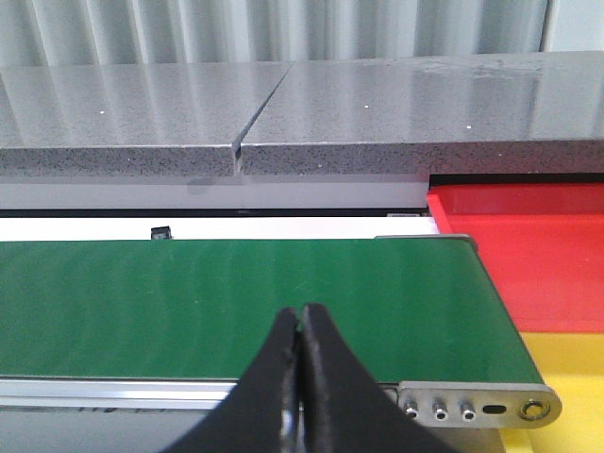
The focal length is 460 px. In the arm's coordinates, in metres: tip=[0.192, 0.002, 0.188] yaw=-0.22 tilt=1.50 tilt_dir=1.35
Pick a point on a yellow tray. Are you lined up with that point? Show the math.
Yellow tray: at (569, 359)
Spot straight below the gripper: below the picture
Error right in the picture ≈ 0.169 m
Error up in the picture ≈ 0.162 m
Picture right, in the arm's axes = (cos(yaw), sin(yaw)) = (cos(-0.22), sin(-0.22)) = (0.976, -0.218)
Picture up, in the arm's axes = (-sin(yaw), cos(yaw)) = (0.218, 0.976)
Move = error right · picture right + error up · picture up = 0.169 · (0.976, -0.218) + 0.162 · (0.218, 0.976) = (0.200, 0.121) m
Target = tip + move = (0.192, 0.002) + (0.200, 0.121) = (0.392, 0.123) m
Length of the move = √(0.200² + 0.121²) = 0.234 m
Lined up (within 0.02 m)? 0.234 ≥ 0.02, so no
